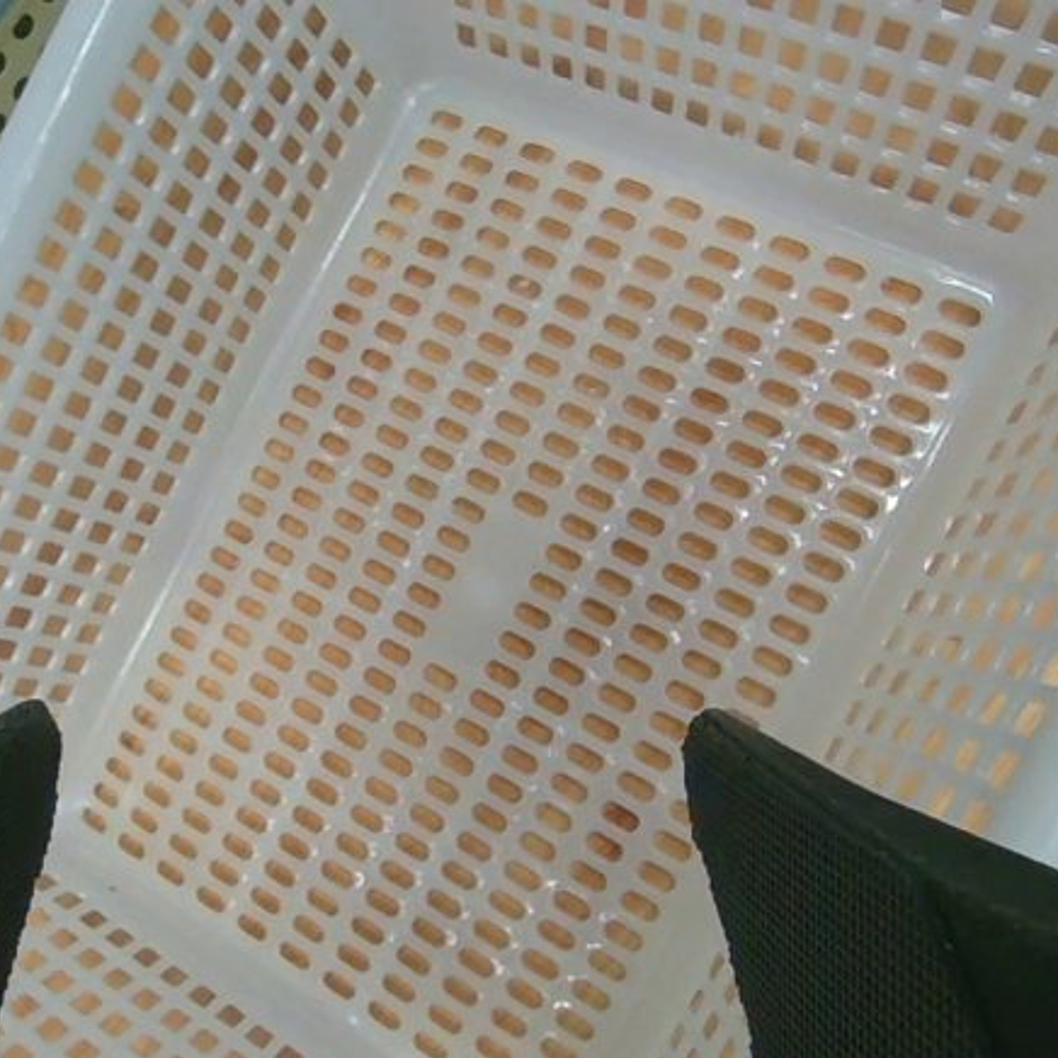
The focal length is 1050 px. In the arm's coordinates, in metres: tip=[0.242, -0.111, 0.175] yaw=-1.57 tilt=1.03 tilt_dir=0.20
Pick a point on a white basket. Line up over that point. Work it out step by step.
White basket: pixel (556, 370)
Going straight down, the gripper lands at: (550, 727)
Gap right in the picture ≈ 0.002 m
Gap up in the picture ≈ 0.107 m
Picture right, in the arm's axes = (cos(yaw), sin(yaw)) = (cos(-1.57), sin(-1.57)) = (0.001, -1.000)
Picture up, in the arm's axes = (-sin(yaw), cos(yaw)) = (1.000, 0.001)
Move = gap right × picture right + gap up × picture up = 0.002 × (0.001, -1.000) + 0.107 × (1.000, 0.001) = (0.107, -0.002) m
Target = tip + move = (0.242, -0.111) + (0.107, -0.002) = (0.349, -0.113) m
Length of the move = √(0.107² + (-0.002)²) = 0.107 m
Lined up already (within 0.02 m)? 0.107 ≥ 0.02, so no
